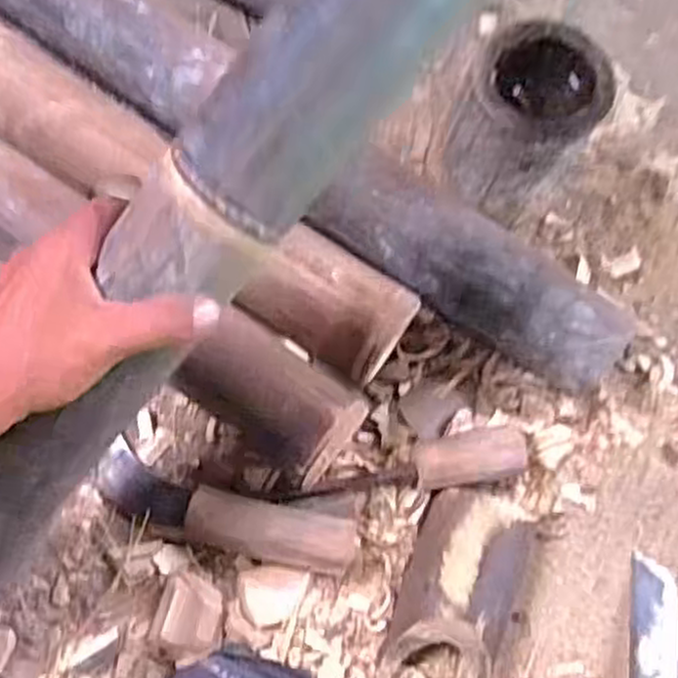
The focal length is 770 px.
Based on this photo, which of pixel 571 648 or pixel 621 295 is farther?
pixel 621 295

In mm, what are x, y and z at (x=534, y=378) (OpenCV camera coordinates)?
(154, 37, 639)

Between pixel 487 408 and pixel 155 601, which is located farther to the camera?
pixel 487 408

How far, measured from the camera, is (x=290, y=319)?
58.2cm

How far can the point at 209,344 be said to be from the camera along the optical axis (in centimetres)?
54.6

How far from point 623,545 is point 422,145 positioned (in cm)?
38.0

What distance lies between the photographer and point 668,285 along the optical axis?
2.278ft

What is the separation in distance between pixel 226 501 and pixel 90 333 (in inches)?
9.17

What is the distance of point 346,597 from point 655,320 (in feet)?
1.14

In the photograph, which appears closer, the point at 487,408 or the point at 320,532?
the point at 320,532

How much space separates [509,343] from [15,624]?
43.6cm

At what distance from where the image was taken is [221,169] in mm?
379

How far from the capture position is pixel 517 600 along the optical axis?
58.6 cm

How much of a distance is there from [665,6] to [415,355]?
408 millimetres

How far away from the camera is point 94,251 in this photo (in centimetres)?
40.3

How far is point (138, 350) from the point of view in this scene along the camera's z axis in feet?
1.26

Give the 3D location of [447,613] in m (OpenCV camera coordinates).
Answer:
(0.076, 0.197, 0.536)

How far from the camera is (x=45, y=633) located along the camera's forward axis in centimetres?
55.4

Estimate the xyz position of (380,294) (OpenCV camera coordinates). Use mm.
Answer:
(28, -28, 585)

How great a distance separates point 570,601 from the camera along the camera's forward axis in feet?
1.97

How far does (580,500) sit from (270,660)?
0.912 feet
